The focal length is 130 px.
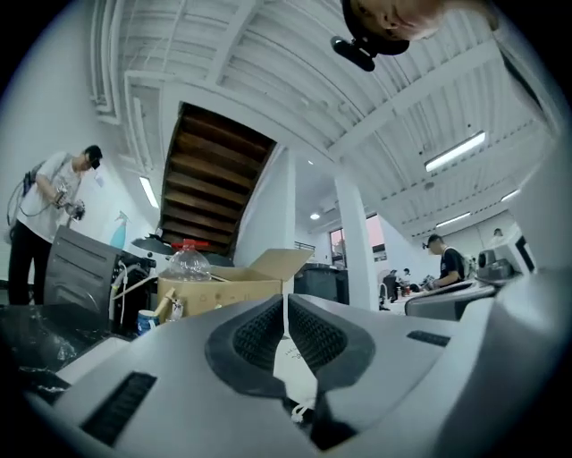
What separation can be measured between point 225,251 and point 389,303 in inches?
109.39

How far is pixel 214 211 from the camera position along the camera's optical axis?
6.283 feet

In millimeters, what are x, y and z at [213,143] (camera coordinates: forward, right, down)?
(1444, -908, -1096)

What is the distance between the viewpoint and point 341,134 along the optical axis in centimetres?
151.7

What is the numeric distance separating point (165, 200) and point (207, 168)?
0.852 m

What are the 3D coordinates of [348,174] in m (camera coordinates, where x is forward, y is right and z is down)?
(1.737, 0.907, -0.769)

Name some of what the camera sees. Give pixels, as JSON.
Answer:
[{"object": "bag", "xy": [299, 367]}]

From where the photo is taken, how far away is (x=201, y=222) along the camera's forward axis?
1961mm

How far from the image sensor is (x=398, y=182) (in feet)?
6.766

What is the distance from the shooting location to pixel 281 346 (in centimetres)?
34.0

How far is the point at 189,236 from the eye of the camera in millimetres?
2088

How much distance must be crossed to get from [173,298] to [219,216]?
1860 millimetres

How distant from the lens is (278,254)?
0.991 metres

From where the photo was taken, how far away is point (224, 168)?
66.95 inches

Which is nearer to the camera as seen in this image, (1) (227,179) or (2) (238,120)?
(2) (238,120)

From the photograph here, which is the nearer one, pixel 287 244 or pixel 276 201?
pixel 287 244

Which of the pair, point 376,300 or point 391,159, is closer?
point 376,300

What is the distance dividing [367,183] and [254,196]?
82.27 inches
